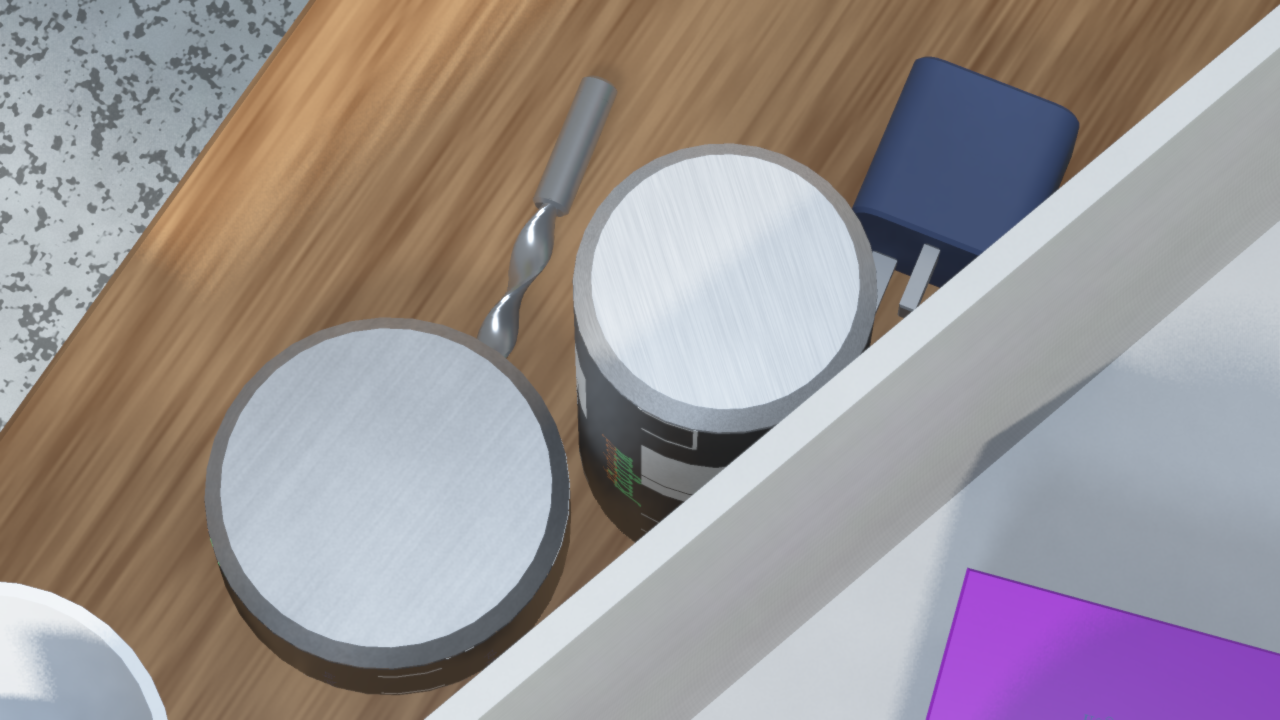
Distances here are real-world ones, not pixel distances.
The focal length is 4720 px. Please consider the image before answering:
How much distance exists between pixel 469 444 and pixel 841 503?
0.348ft

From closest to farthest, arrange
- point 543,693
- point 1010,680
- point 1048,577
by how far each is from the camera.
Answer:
point 543,693
point 1010,680
point 1048,577

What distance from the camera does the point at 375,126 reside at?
1159 mm

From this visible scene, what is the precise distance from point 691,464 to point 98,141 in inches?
42.43

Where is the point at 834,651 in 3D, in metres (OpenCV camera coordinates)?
(0.046, 0.069, 1.116)

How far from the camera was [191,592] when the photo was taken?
1.123 metres

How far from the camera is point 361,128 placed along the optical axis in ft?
3.801

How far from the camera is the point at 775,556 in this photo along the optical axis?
3.372 feet

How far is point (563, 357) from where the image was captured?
3.744ft

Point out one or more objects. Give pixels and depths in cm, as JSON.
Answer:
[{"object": "plug", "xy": [957, 173], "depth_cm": 111.8}]

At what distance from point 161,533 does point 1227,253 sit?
264 mm

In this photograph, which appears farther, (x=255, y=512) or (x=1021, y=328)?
(x=255, y=512)

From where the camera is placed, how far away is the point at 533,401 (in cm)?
110.3

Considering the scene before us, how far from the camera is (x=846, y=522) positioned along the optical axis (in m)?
1.056

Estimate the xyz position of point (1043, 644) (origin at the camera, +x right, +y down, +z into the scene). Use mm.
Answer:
(90, 64, 1055)

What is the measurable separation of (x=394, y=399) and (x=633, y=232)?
10.4 centimetres

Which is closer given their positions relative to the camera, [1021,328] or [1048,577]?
[1021,328]

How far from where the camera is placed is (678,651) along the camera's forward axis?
3.392ft
